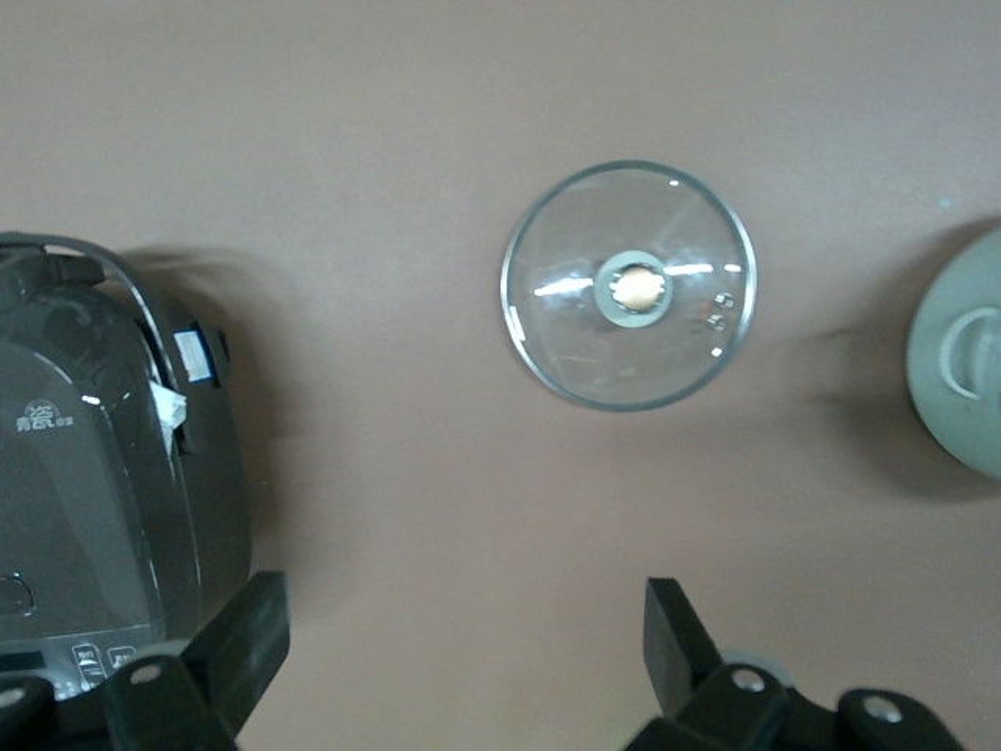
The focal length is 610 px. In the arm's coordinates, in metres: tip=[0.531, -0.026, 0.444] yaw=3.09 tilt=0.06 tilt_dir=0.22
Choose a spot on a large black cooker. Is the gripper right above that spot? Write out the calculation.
Large black cooker: pixel (94, 454)
Spot straight below the gripper: (522, 397)
Gap right in the image ≈ -0.304 m
Gap up in the image ≈ -0.014 m
Image right, in the arm's axes = (cos(yaw), sin(yaw)) = (cos(3.09), sin(3.09)) = (-0.999, 0.052)
Image up, in the arm's axes = (-sin(yaw), cos(yaw)) = (-0.052, -0.999)
Move = gap right × image right + gap up × image up = -0.304 × (-0.999, 0.052) + (-0.014) × (-0.052, -0.999) = (0.304, -0.002) m
Goal = tip + move = (0.531, -0.026) + (0.304, -0.002) = (0.835, -0.028) m
Length of the move = √(0.304² + (-0.002)²) = 0.304 m
Lined up (within 0.02 m)? 0.304 ≥ 0.02, so no
